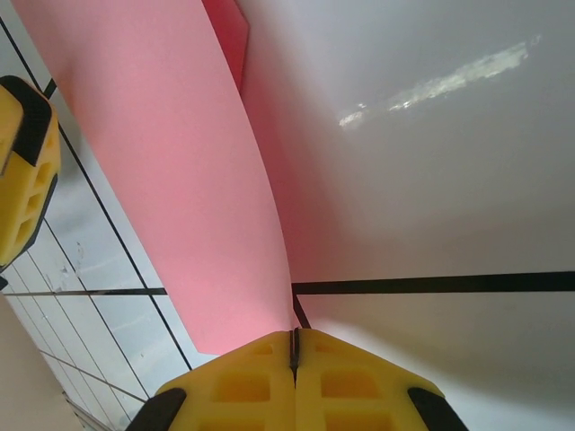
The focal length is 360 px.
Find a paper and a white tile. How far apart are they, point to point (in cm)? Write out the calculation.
Paper: pixel (138, 67), depth ~ 10.2 cm
White tile: pixel (86, 321), depth ~ 28.1 cm
Gap across the image ~ 17.2 cm
Depth gap = 28.1 - 10.2 = 17.9 cm
Distance = sqrt(gap across the image**2 + depth gap**2) = sqrt(17.2**2 + 17.9**2) = 24.8 cm
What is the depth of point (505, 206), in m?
0.06
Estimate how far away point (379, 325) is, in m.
0.09
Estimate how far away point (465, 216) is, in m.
0.07
